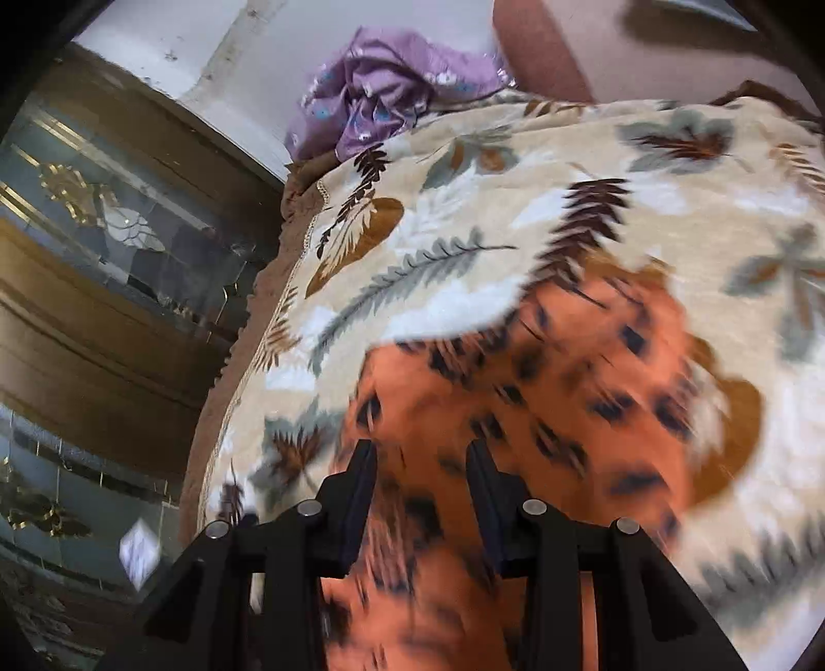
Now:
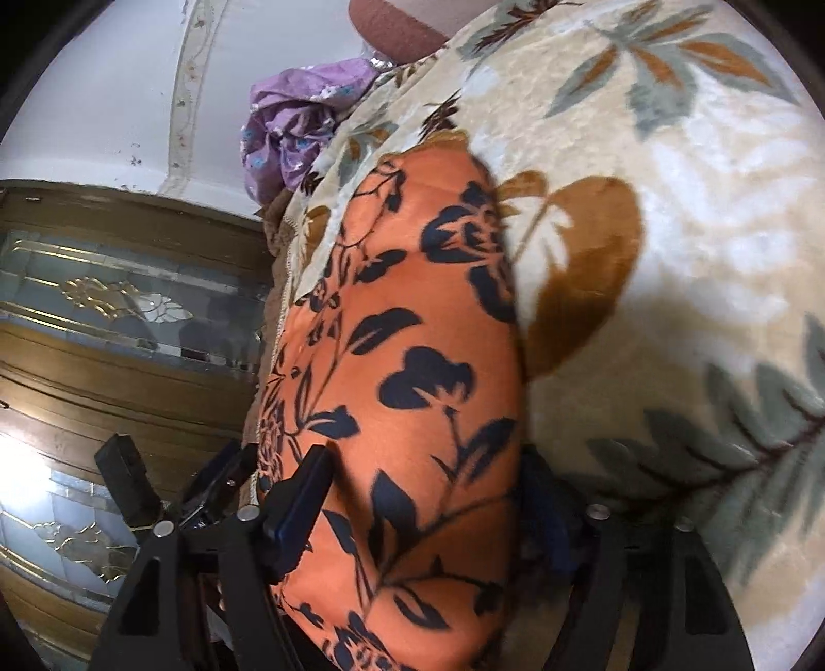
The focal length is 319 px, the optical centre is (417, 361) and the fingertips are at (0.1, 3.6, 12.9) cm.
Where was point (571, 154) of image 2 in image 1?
[737, 349]
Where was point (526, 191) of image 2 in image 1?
[696, 357]
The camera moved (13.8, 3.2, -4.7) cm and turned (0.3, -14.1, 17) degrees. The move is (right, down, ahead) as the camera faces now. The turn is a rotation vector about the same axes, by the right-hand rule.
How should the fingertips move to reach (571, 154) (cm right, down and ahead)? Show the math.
Same point in image 1: (737, 349)
Lens distortion: too large to triangulate
Estimated depth ≈ 11.7 cm
Right of the camera ≈ 7.5 cm
Down from the camera ≈ -10.1 cm
From the fingertips = (right, down, depth) − fingertips = (7.5, -10.1, 11.7) − (0.1, 3.6, 12.9) = (7.4, -13.7, -1.2) cm
Between the fingers? no
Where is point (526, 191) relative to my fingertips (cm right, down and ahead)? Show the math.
Same point in image 1: (696, 357)
Lens distortion: too large to triangulate
Estimated depth ≈ 13.8 cm
Right of the camera ≈ 5.5 cm
Down from the camera ≈ -8.6 cm
From the fingertips = (right, down, depth) − fingertips = (5.5, -8.6, 13.8) − (0.1, 3.6, 12.9) = (5.4, -12.2, 0.9) cm
Between the fingers? no
